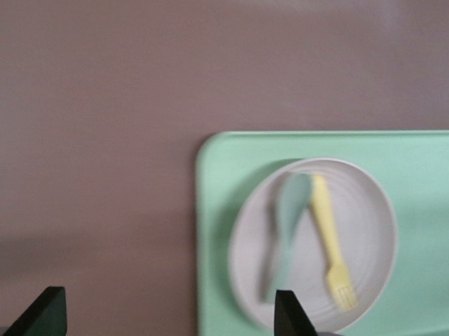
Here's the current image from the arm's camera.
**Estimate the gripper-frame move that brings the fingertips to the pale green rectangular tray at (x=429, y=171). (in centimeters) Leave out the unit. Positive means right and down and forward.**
29.7, -4.4, 26.9

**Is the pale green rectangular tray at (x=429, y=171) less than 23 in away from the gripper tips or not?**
yep

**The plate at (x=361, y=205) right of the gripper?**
yep

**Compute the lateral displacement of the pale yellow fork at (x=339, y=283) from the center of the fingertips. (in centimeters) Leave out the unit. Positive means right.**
17.3

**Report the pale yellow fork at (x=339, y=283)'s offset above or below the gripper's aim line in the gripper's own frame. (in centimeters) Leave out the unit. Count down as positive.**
7.8

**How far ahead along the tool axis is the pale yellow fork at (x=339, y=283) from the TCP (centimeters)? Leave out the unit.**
22.3

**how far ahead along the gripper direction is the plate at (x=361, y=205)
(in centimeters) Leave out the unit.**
23.7

